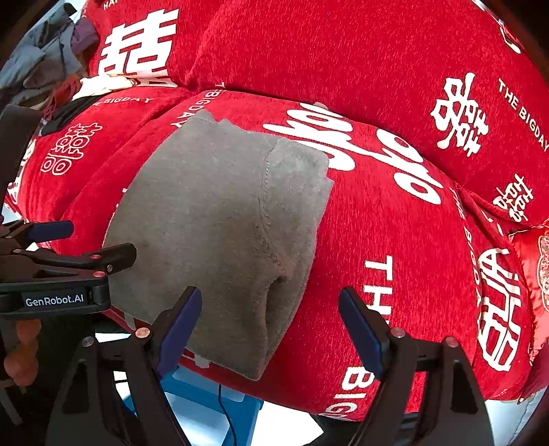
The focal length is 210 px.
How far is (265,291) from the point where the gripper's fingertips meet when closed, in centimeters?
2.2

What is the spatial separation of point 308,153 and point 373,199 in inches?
4.36

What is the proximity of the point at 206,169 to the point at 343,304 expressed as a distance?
0.614ft

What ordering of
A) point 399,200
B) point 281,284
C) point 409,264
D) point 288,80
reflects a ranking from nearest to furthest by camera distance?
point 281,284
point 409,264
point 399,200
point 288,80

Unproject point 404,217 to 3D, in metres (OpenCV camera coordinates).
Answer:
(0.185, -0.021, 0.252)

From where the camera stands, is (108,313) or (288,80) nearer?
(108,313)

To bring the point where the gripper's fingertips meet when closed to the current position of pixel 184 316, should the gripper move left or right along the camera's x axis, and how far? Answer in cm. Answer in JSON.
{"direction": "left", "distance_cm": 4.2}

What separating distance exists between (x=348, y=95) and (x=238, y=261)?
39.4 centimetres

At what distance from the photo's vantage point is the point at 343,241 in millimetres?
229

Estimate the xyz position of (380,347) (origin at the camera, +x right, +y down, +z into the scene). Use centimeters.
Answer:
(4.4, 4.6, 6.7)

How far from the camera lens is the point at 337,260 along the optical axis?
219 millimetres

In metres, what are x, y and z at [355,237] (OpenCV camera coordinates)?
(0.098, 0.006, 0.232)

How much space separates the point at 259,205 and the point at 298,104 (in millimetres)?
332

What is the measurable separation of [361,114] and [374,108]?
0.103 ft

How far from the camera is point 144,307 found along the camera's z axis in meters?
0.155

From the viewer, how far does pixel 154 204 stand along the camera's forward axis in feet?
0.623

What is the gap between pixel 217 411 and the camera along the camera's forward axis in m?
0.371

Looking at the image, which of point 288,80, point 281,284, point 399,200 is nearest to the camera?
point 281,284

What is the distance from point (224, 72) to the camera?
0.380m

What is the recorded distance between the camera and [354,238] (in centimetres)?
23.2

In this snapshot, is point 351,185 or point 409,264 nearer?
point 409,264

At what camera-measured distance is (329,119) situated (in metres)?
0.377

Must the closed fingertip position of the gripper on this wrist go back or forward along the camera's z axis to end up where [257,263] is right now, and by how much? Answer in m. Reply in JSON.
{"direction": "forward", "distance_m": 0.034}

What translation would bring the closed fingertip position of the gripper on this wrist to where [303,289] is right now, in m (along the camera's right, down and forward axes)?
(0.026, 0.010, 0.038)

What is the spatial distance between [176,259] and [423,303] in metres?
0.271

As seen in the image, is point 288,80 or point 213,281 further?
point 288,80

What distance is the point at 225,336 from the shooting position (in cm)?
14.6
